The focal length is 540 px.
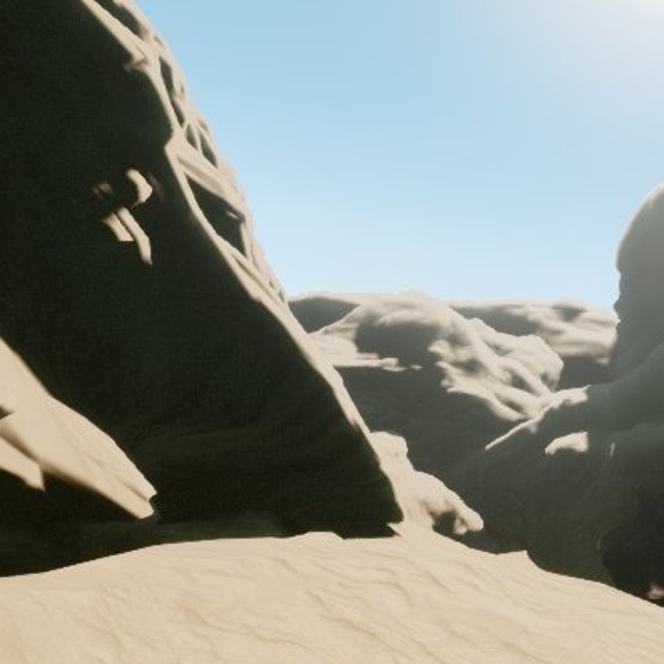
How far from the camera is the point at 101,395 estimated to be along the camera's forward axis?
37.2 ft

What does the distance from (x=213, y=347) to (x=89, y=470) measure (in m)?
4.86

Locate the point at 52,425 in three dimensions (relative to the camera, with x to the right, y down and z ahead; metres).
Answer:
(-4.05, 1.34, 8.73)

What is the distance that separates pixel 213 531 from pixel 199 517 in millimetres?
2308

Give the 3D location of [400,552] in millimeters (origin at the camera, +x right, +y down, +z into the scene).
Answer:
(899, 2714, 6822)

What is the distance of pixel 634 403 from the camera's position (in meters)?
50.6

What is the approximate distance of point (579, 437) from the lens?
52.8m

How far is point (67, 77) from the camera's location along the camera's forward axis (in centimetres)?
966

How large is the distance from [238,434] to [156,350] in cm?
403

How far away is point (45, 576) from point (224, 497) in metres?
12.4

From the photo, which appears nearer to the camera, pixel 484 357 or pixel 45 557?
pixel 45 557

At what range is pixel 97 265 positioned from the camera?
10993 millimetres

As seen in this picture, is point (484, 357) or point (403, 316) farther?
point (484, 357)

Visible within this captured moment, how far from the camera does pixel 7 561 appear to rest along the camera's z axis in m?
11.2

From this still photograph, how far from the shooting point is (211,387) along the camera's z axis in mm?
13509

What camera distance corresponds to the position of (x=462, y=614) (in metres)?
5.36

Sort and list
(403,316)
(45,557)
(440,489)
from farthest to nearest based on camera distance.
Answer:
(403,316), (440,489), (45,557)

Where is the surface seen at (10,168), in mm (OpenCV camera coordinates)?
(-5049, -2672, 9179)

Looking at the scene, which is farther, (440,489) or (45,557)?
(440,489)

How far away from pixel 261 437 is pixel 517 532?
52205mm

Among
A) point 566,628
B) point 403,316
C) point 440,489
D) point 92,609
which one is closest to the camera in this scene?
point 92,609

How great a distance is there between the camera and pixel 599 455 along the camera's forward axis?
48.4 m

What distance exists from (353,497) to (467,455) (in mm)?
53626
